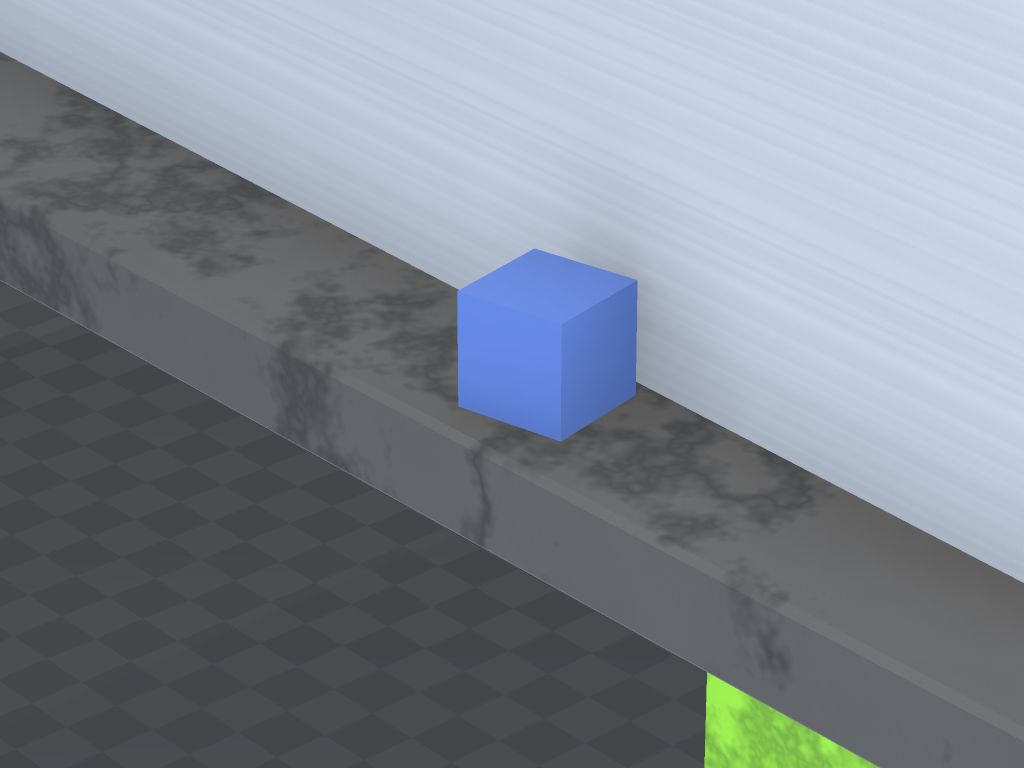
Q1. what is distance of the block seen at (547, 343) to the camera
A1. About 857 millimetres from the camera.

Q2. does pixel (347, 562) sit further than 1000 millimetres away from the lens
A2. yep

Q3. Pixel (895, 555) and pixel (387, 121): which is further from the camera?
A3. Pixel (387, 121) lies farther out.

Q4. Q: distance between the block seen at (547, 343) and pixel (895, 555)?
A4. About 105 millimetres.

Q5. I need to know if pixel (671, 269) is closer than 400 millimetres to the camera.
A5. nope

